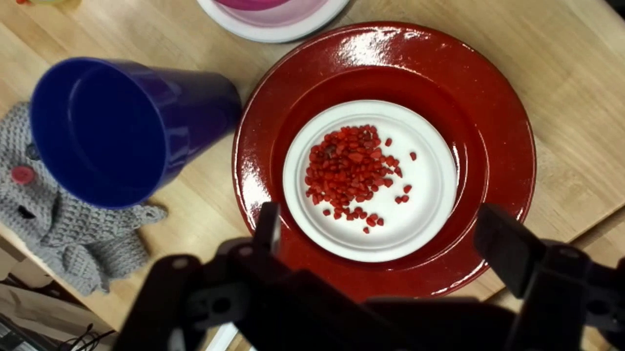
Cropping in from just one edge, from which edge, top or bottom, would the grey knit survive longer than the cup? top
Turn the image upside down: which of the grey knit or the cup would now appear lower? the cup
